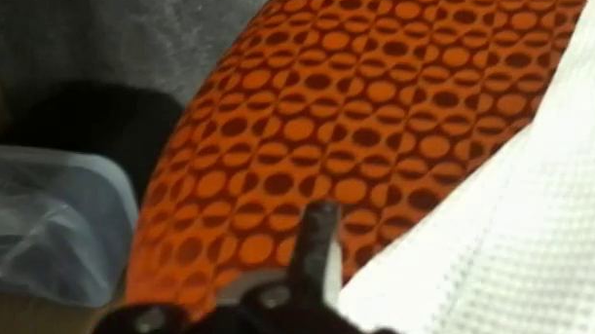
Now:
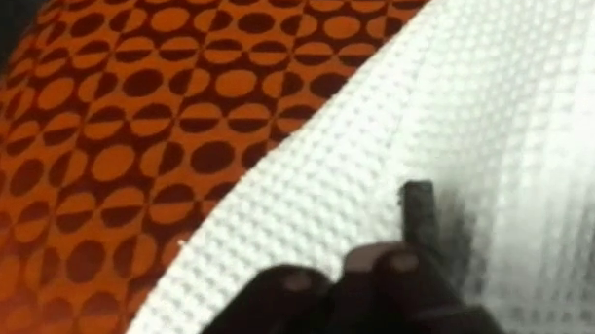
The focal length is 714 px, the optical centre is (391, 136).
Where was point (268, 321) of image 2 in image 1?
on the gripper
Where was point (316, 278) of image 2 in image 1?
on the gripper
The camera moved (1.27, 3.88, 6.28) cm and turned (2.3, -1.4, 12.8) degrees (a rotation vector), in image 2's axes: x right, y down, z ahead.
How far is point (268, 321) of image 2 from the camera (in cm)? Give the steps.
Same point in image 1: it moves with the camera, so can't triangulate
Depth by eye ≈ 10.7 cm
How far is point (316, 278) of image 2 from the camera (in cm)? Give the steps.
Same point in image 1: it moves with the camera, so can't triangulate
Depth by eye ≈ 12.0 cm
